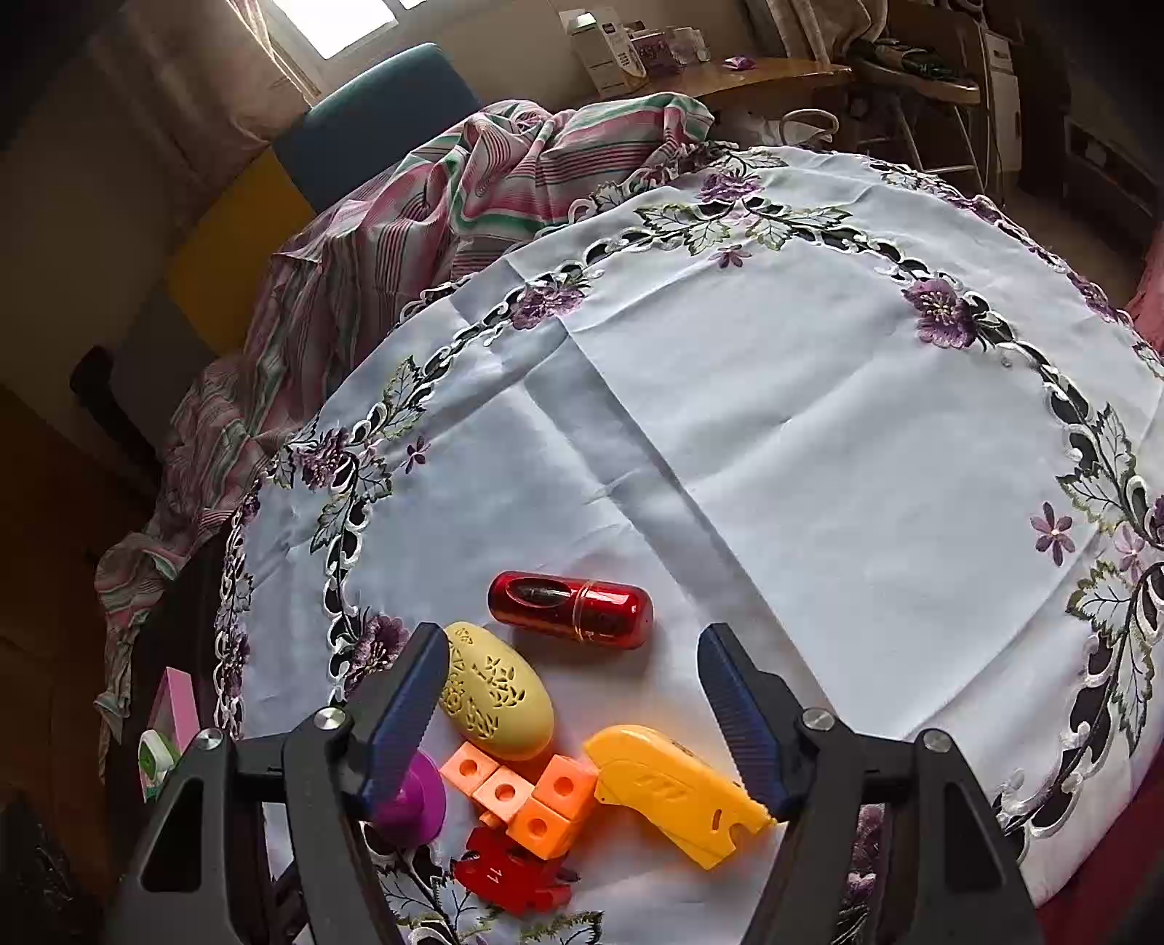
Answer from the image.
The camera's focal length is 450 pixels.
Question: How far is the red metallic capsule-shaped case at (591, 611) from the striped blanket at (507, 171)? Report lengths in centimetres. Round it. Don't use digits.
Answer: Forty-five centimetres

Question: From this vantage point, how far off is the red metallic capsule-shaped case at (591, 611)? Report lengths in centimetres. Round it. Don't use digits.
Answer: Seventeen centimetres

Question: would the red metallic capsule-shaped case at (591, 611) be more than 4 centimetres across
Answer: No

